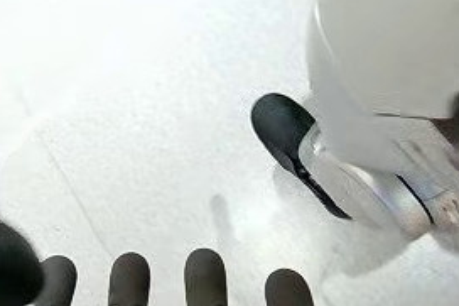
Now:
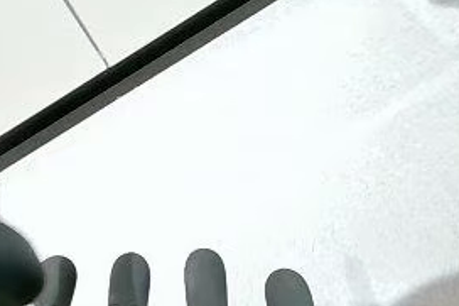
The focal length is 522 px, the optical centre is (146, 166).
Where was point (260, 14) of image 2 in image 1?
out of view
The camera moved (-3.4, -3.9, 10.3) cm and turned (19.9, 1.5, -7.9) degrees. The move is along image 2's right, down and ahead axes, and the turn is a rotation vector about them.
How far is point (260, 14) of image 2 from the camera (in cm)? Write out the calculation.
Same point in image 1: out of view, so can't triangulate
Depth ≈ 71.6 cm
